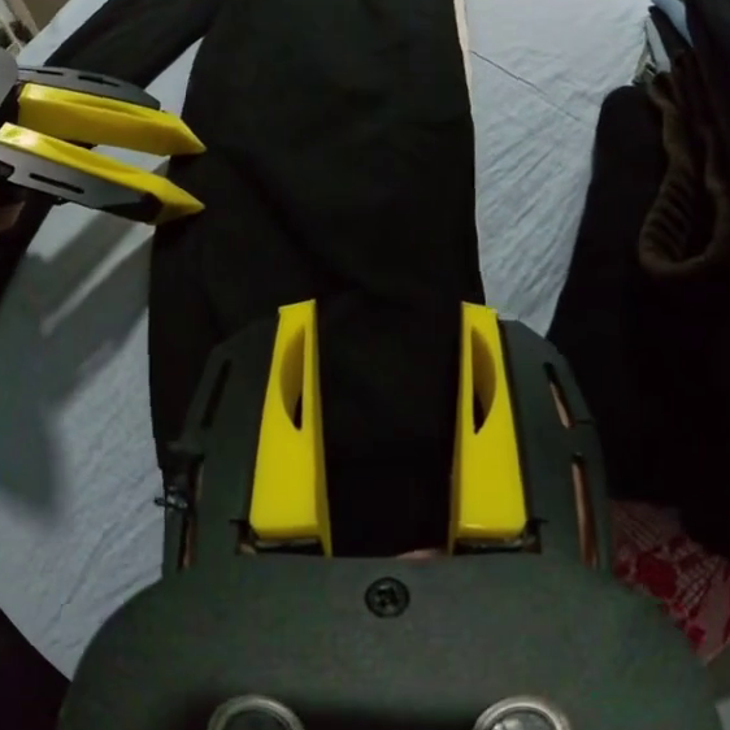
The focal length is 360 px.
The point at (494, 61) — depth? -> 24.0 cm
For this photo, is the point at (444, 57) or the point at (413, 273) closer to the camera? -> the point at (413, 273)
Camera-to-point at (396, 140) range? -> 21.0 cm
What's the camera depth reading for the point at (196, 291)? -> 20.0 cm
Calculate the distance from the point at (396, 140) to the point at (594, 160). -> 16.0 cm
Depth reading at the point at (594, 160)? -> 21.9 cm
Give me the depth of the point at (439, 17). -> 24.0 cm
